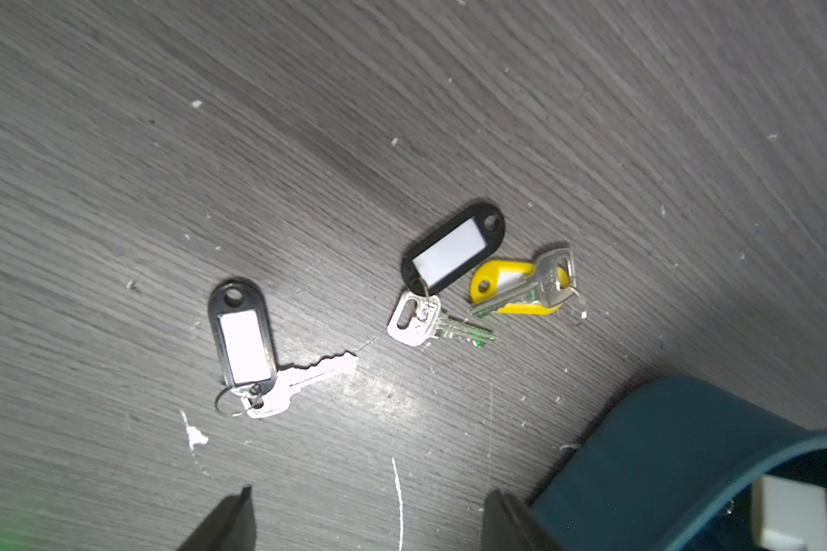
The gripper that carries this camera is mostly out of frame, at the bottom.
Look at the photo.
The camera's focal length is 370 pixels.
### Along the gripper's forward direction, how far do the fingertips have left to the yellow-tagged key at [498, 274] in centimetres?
9.2 cm.

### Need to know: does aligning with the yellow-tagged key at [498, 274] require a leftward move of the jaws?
No.

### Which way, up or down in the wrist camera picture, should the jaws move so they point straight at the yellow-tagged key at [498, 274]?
Up.

